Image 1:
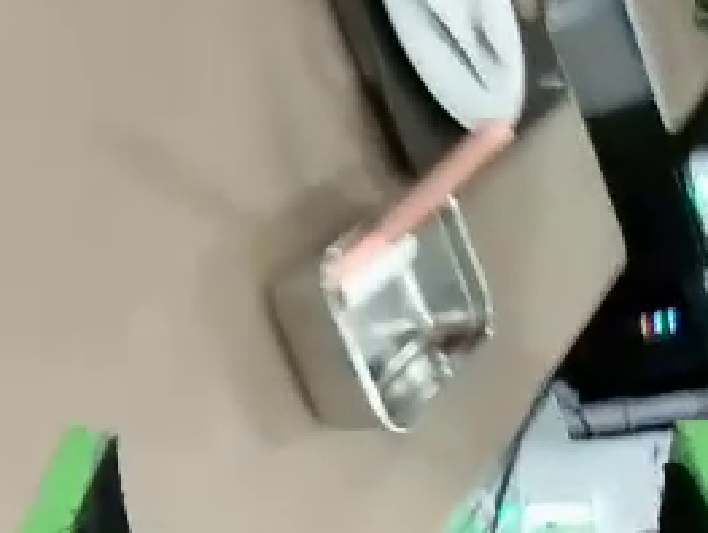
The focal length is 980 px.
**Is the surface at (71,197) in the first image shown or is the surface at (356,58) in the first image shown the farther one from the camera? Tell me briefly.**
That's the surface at (356,58) in the first image shown.

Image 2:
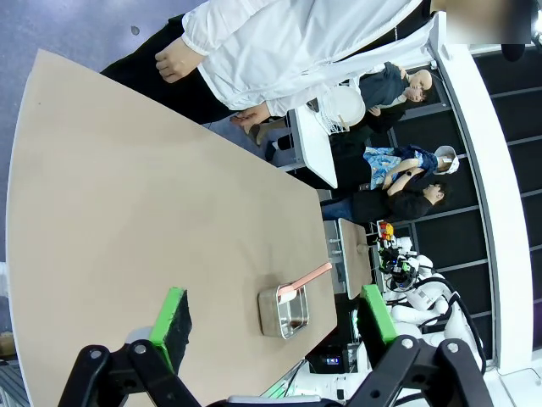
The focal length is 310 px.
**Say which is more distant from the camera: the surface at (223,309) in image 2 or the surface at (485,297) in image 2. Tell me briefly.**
Probably the surface at (485,297) in image 2.

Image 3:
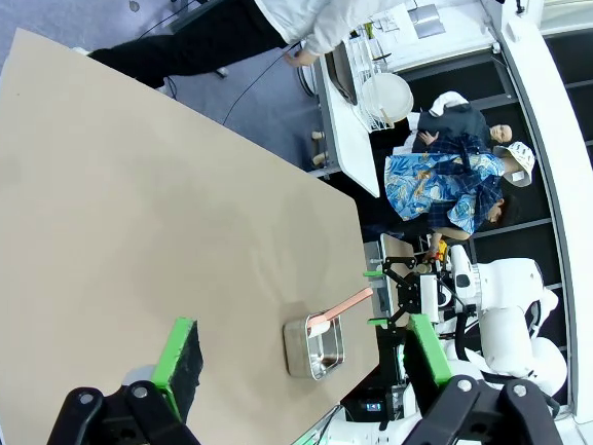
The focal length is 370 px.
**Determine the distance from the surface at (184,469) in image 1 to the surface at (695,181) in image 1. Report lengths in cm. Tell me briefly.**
Straight line: 167.7cm.

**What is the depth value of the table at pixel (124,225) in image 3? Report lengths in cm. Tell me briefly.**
Maybe 40.6cm.

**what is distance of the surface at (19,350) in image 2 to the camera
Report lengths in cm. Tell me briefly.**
The surface at (19,350) in image 2 sits about 21.6cm away.

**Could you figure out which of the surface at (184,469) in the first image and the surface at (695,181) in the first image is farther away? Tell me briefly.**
The surface at (695,181) in the first image is further away.

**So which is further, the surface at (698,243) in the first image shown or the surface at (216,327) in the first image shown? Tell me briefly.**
Farther: the surface at (698,243) in the first image shown

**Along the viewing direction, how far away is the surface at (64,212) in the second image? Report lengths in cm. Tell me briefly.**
Looks like 31.1cm.

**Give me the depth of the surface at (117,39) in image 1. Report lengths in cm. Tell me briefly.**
53.3cm or so.

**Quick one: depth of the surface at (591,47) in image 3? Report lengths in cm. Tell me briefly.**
It's about 340.7cm away.

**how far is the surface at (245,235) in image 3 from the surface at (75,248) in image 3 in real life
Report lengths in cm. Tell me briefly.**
My estimate is 32.8cm.

